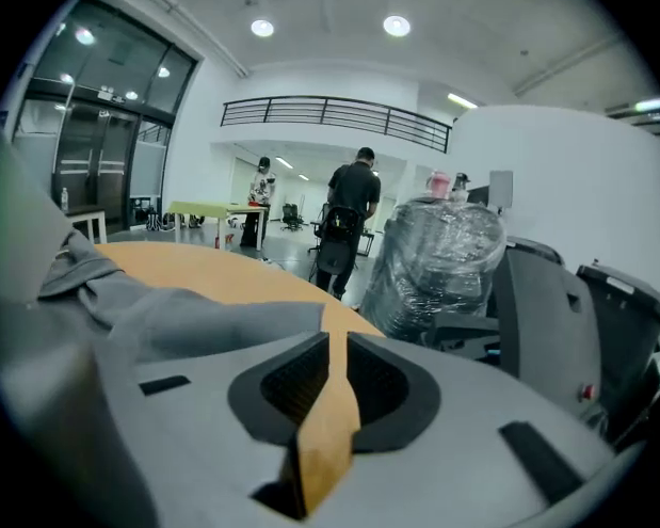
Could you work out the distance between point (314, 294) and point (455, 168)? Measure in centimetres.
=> 381.5
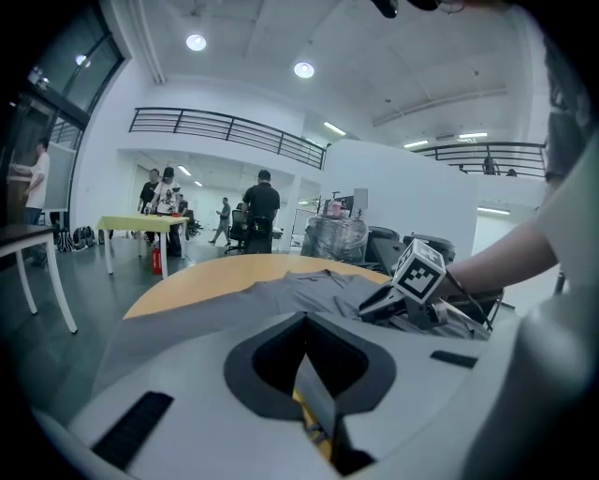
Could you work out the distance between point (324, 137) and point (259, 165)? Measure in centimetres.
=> 389.6
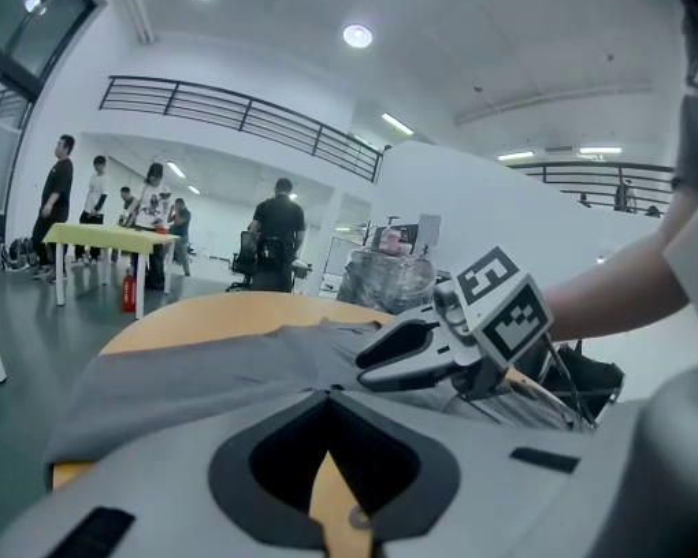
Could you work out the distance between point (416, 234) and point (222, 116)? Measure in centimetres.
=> 398.1
